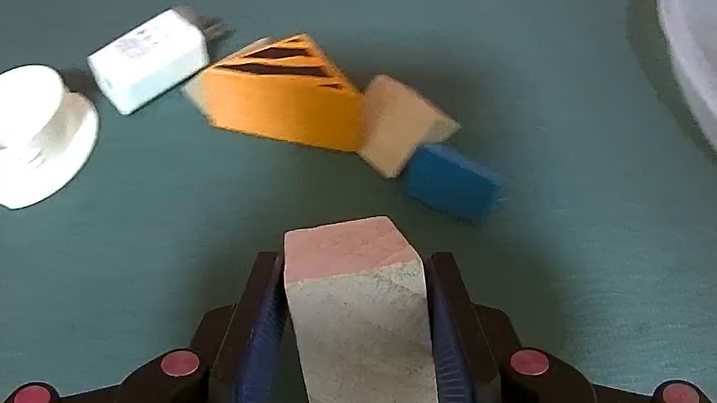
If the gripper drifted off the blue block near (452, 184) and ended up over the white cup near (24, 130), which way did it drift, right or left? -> Left.
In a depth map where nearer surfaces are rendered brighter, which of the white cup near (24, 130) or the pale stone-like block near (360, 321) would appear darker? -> The white cup.
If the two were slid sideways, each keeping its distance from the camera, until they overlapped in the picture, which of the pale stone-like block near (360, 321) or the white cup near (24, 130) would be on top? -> The pale stone-like block.
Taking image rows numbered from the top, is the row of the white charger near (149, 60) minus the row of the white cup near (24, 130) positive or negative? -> Negative.
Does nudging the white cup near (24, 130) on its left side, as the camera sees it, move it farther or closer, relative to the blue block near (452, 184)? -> Closer.
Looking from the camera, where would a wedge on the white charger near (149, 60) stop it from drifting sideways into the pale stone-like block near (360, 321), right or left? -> Right.
